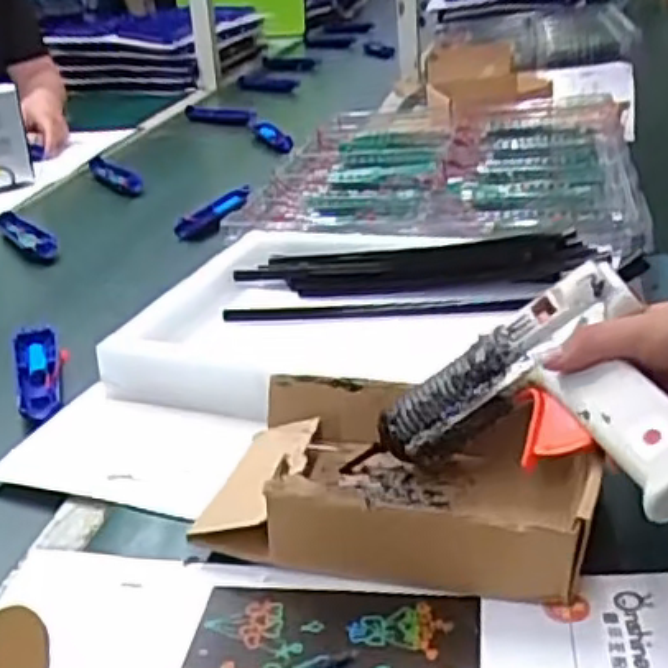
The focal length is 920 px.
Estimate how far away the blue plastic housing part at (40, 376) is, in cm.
79.6
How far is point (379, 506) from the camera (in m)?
0.523
